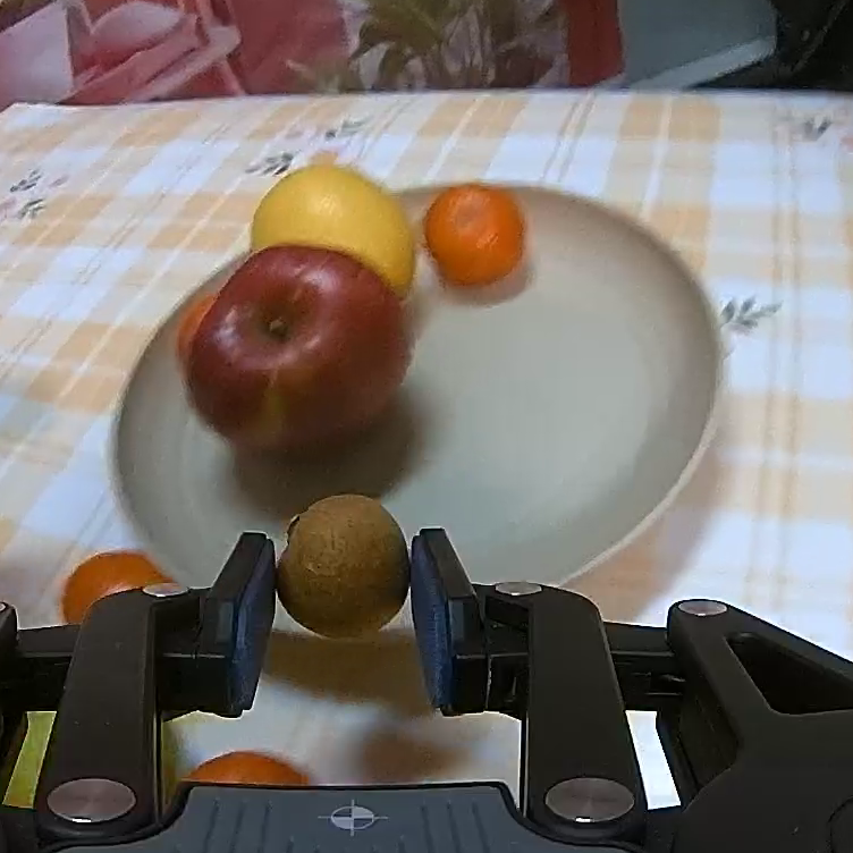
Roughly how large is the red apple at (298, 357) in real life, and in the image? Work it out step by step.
Real size: about 6.1 cm
Edges: (253, 448), (349, 256)
Size in the image = sqrt((349 - 253)^2 + (448 - 256)^2) = 215 px
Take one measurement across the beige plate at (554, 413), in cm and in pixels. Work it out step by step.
Real size: about 18.6 cm
Edges: (137, 530), (717, 321)
Size in the image = sqrt((717 - 137)^2 + (530 - 321)^2) = 617 px
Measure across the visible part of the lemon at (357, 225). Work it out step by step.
Real size: about 5.7 cm
Edges: (264, 197), (416, 244)
Size in the image = sqrt((416 - 264)^2 + (244 - 197)^2) = 159 px
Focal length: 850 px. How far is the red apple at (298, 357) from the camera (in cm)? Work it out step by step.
Depth = focal length * real size / size in the image = 850 * 6.1 / 215 = 24.1 cm
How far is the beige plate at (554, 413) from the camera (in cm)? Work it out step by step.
Depth = focal length * real size / size in the image = 850 * 18.6 / 617 = 25.6 cm
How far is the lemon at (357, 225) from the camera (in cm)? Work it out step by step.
Depth = focal length * real size / size in the image = 850 * 5.7 / 159 = 30.5 cm
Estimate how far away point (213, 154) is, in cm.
47.5
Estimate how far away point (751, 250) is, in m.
0.30
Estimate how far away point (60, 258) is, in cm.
43.0
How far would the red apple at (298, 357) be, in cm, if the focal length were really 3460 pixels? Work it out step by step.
Depth = focal length * real size / size in the image = 3460 * 6.1 / 215 = 98.2 cm
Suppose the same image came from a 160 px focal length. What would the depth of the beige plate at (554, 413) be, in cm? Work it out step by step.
Depth = focal length * real size / size in the image = 160 * 18.6 / 617 = 4.8 cm
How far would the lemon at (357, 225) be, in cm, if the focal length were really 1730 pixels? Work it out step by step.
Depth = focal length * real size / size in the image = 1730 * 5.7 / 159 = 62.0 cm
